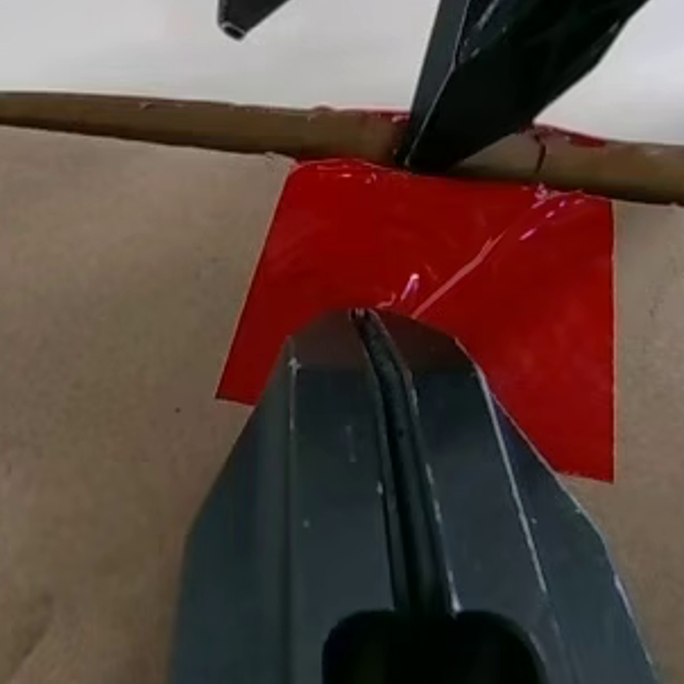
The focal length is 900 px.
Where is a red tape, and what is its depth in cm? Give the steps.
Position in the image: (494, 263)
Edge pixels: (259, 264), (613, 342)
Apparent size = √((613 - 259)² + (342 - 264)²) = 362 px
Physical size ≈ 4.3 cm
Depth = focal length · physical size / apparent size = 900 · 4.3 / 362 = 10.7 cm
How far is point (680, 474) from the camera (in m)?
0.094
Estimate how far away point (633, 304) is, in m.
0.106
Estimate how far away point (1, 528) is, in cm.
9.3
